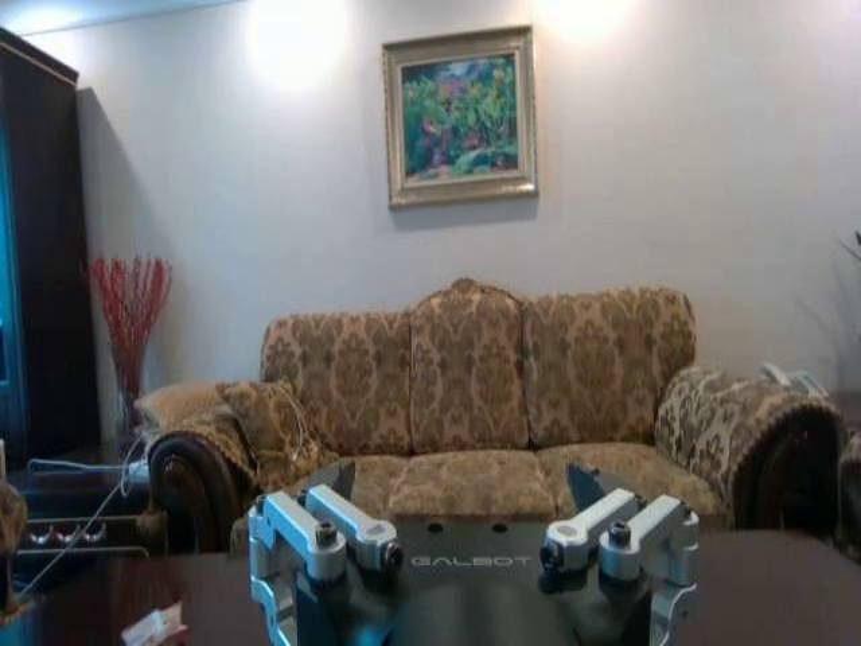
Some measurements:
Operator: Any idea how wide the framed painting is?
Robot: It measures about 0.76 meters.
